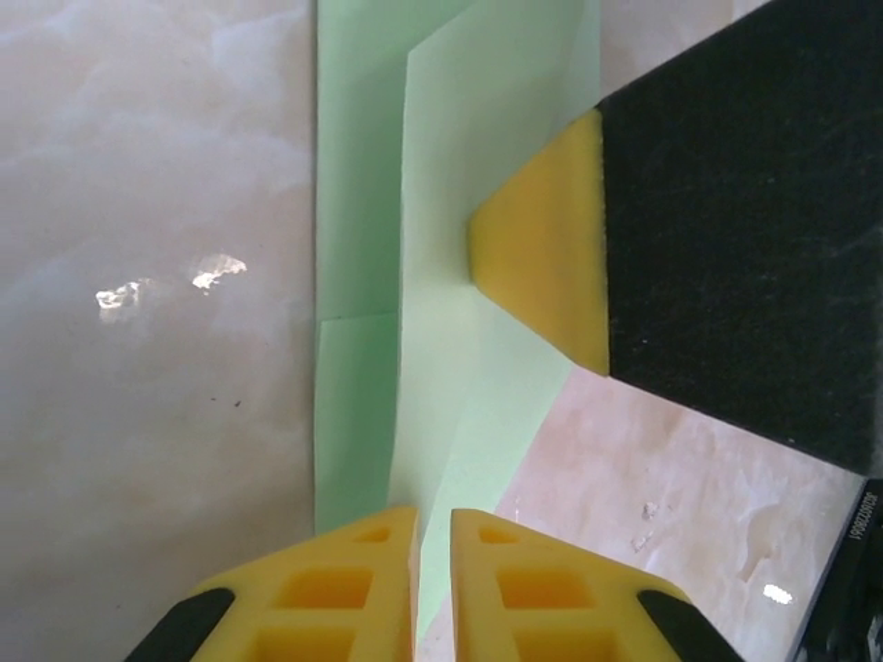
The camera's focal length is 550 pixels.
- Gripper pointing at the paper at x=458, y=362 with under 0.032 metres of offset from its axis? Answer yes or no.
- Yes
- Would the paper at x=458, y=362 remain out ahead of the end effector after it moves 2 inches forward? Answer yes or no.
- No
